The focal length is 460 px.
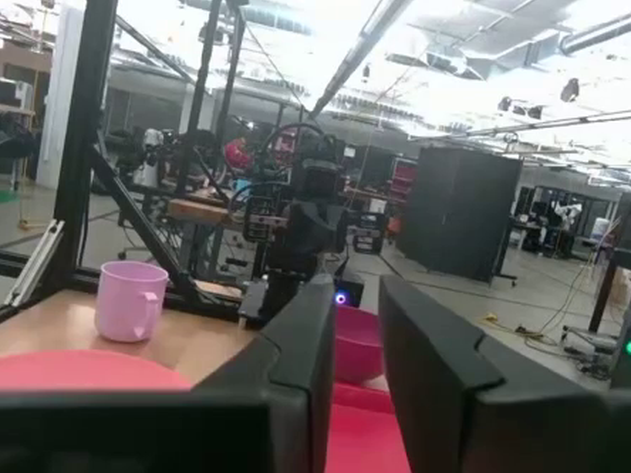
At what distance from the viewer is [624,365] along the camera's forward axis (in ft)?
12.191

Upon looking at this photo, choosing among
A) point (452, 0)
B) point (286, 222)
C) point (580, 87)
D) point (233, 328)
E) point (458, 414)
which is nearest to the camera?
point (458, 414)

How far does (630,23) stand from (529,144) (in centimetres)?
182.2

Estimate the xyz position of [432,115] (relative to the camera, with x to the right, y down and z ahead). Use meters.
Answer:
(1.377, -1.421, 5.343)

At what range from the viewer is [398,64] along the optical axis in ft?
17.021

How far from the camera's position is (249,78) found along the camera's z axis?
15.859ft

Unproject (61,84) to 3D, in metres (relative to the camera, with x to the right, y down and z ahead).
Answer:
(-2.629, -1.576, 4.673)

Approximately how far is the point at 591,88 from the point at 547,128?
0.603 metres

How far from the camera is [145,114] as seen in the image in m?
4.603

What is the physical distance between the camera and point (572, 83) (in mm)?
4918

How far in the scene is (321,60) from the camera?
15.807 ft

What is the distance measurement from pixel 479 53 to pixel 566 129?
1437 millimetres

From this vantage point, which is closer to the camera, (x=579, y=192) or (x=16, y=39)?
(x=16, y=39)

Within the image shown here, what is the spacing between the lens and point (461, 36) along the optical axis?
4809mm

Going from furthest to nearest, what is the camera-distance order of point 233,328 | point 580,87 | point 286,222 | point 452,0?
point 580,87, point 452,0, point 233,328, point 286,222

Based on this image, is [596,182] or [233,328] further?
[596,182]

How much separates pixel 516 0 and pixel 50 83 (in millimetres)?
4646

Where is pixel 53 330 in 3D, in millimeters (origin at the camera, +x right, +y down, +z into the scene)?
(-344, 123, 597)

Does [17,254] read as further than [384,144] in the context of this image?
No

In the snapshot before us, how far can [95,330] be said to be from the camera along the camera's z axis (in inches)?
24.64

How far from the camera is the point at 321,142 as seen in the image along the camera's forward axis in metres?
0.687

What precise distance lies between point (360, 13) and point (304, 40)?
63.4 cm

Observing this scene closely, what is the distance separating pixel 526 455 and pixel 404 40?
560.1 centimetres
